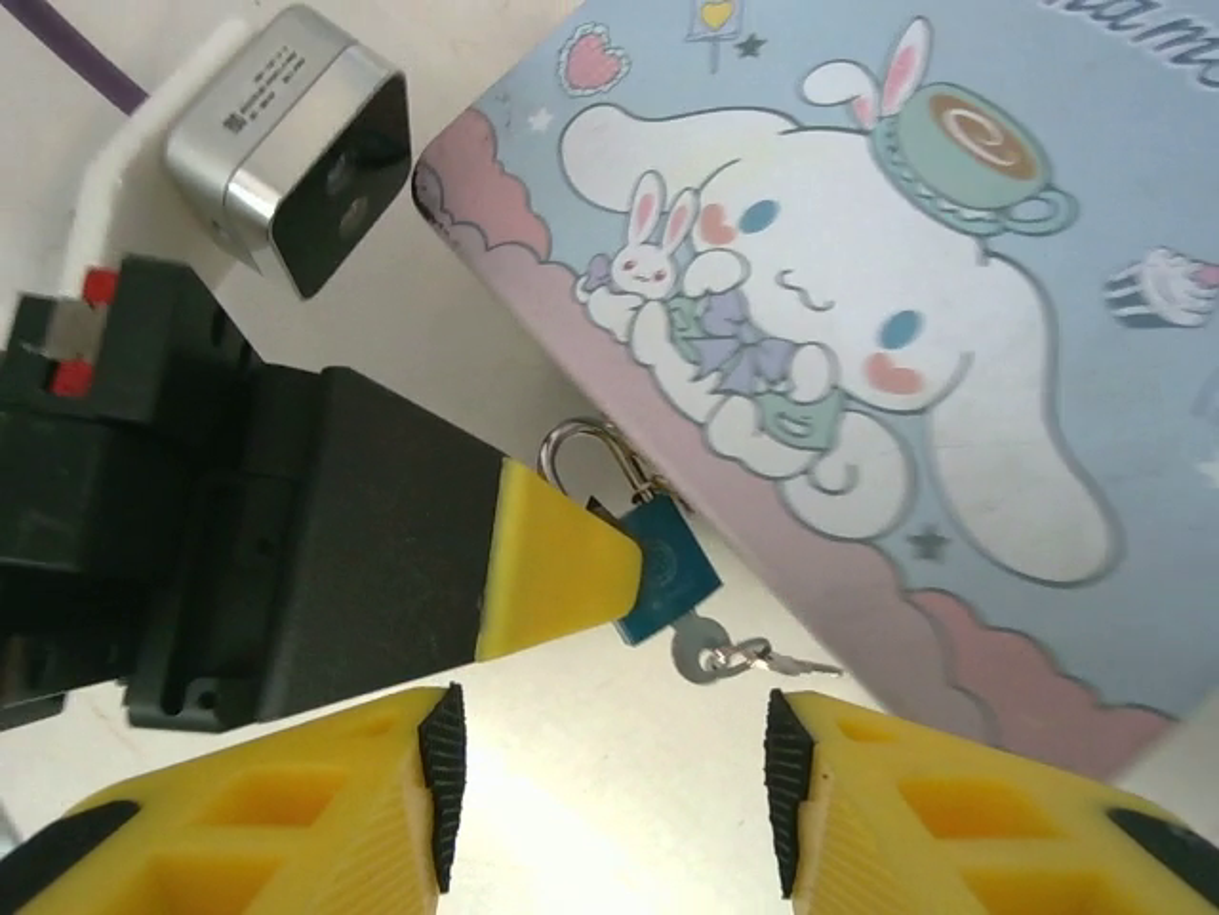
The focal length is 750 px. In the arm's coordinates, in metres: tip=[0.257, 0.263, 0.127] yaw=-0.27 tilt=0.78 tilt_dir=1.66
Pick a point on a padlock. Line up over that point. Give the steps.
Padlock: at (679, 580)
Spot straight below the gripper: (755, 688)
Offset right in the image ≈ -0.007 m
Offset up in the image ≈ 0.024 m
Image right, in the arm's axes = (cos(yaw), sin(yaw)) = (cos(-0.27), sin(-0.27)) = (0.964, -0.267)
Image up, in the arm's axes = (-sin(yaw), cos(yaw)) = (0.267, 0.964)
Move = offset right × image right + offset up × image up = -0.007 × (0.964, -0.267) + 0.024 × (0.267, 0.964) = (0.000, 0.025) m
New position = tip + move = (0.257, 0.263) + (0.000, 0.025) = (0.257, 0.288) m
Length of the move = √(0.000² + 0.025²) = 0.025 m
Lined up to begin with (within 0.02 m)? 0.025 ≥ 0.02, so no
